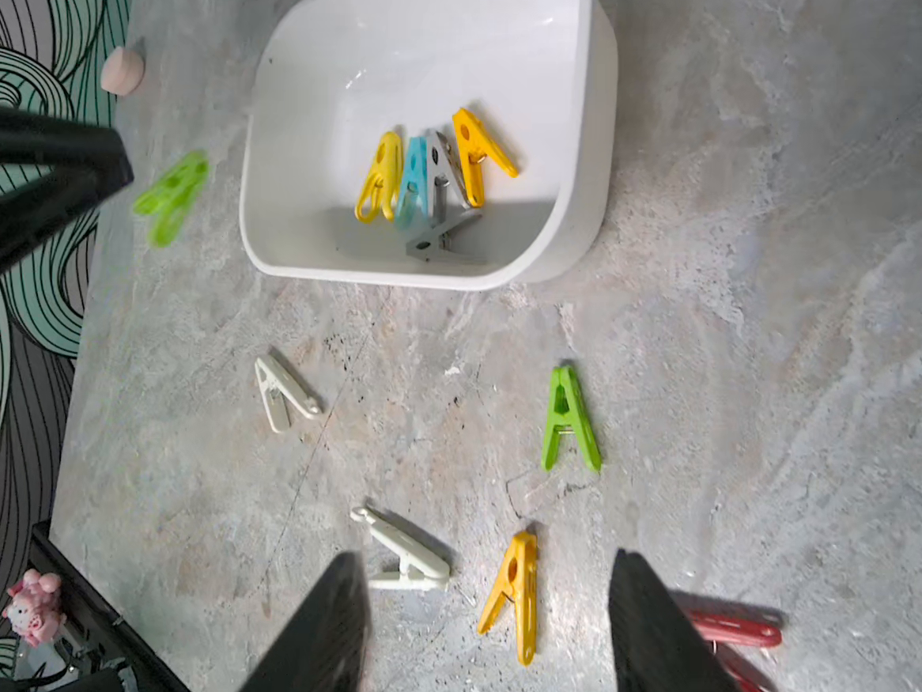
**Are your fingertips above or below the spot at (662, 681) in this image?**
Above

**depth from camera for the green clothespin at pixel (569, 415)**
About 26.5cm

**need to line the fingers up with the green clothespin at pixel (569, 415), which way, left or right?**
Right

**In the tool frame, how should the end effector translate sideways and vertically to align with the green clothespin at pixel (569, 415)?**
Right 4.5cm and down 8.6cm

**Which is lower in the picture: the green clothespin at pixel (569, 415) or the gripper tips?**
The gripper tips

